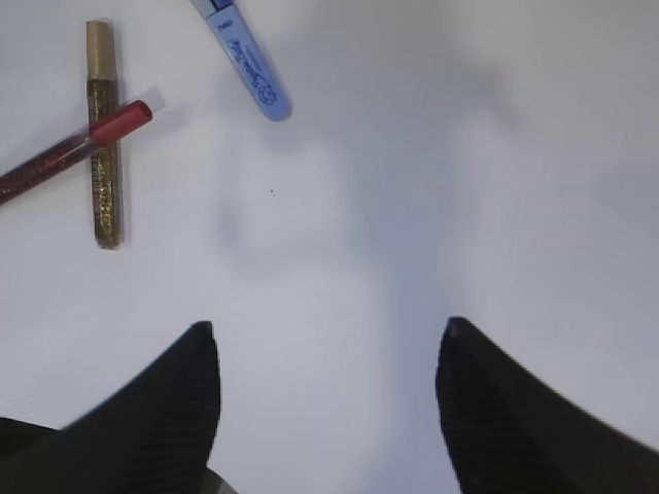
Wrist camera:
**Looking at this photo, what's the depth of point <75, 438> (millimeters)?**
approximately 73 millimeters

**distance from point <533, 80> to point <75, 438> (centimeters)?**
approximately 30.2 centimeters

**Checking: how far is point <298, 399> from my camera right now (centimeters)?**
approximately 32.4 centimeters

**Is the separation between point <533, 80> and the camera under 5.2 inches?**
no

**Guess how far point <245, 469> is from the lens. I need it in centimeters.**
approximately 32.9 centimeters

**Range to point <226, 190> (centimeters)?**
approximately 30.7 centimeters

